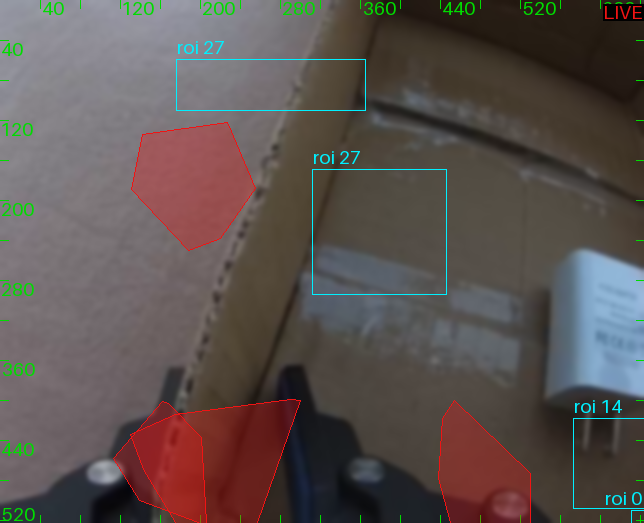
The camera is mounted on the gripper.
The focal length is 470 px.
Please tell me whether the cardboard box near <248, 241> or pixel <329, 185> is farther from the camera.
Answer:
pixel <329, 185>
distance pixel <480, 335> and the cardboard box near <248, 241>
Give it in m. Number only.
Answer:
0.093
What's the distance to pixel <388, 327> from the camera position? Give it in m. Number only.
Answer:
0.146
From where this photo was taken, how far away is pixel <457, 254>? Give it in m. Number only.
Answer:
0.162
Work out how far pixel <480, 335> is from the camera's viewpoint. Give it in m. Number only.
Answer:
0.149
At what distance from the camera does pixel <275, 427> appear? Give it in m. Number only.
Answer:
0.126
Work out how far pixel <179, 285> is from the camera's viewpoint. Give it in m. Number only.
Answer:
0.147
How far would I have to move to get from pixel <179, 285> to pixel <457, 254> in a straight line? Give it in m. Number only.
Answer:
0.095
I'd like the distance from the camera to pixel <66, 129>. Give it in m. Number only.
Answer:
0.170
